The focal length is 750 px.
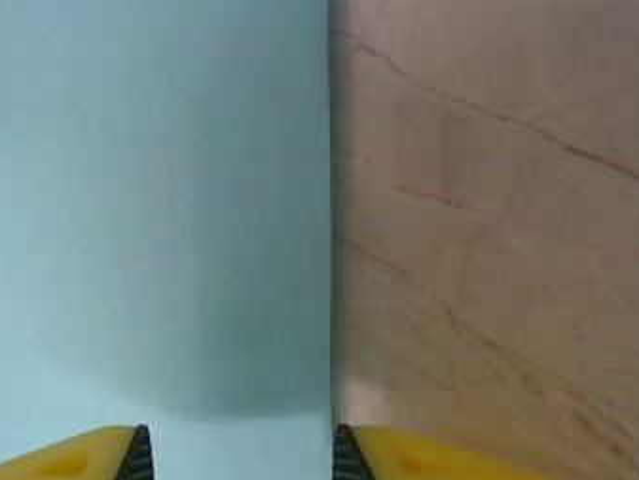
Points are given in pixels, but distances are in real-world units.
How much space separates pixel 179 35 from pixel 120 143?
0.02 metres

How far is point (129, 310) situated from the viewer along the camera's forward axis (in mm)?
107

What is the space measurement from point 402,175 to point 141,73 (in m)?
0.03

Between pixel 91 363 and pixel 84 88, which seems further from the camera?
pixel 91 363

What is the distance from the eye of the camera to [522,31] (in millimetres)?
70

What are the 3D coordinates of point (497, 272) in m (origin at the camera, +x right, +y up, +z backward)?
(0.019, -0.003, -0.083)

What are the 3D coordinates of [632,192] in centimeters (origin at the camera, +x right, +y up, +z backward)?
(2.9, 0.5, -7.3)

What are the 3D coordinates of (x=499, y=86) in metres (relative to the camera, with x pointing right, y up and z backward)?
(0.017, 0.015, -0.074)

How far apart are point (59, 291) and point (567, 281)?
0.07 metres

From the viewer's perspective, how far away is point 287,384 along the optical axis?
0.10 m

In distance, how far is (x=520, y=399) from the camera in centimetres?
8.9

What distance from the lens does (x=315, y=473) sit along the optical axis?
11.1cm

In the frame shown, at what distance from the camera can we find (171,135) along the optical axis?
3.60 inches

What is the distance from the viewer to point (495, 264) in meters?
0.08

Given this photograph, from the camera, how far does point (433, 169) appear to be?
0.08m

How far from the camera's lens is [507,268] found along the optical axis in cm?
8.3

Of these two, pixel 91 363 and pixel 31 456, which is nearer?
pixel 31 456

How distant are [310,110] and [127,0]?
0.084ft

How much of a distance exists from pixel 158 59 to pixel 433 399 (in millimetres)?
54
